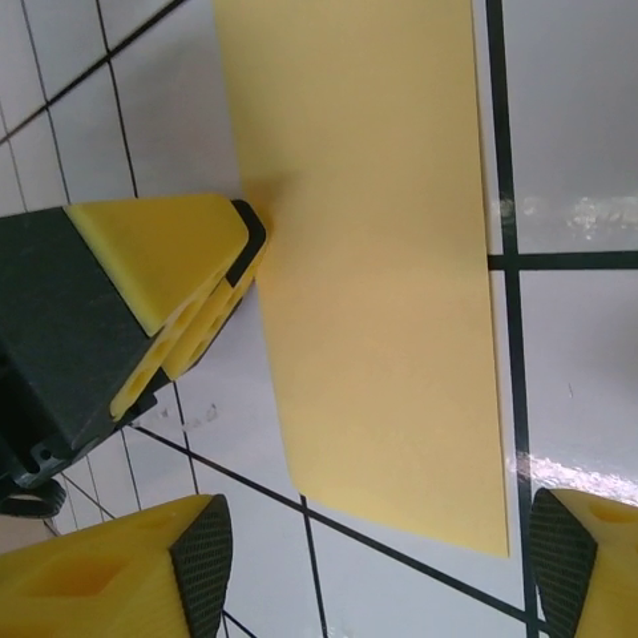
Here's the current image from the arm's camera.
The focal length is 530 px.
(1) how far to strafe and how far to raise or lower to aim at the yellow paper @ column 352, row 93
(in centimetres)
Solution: left 0.7, up 6.5
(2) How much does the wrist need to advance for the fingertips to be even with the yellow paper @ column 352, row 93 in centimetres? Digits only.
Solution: 9.1
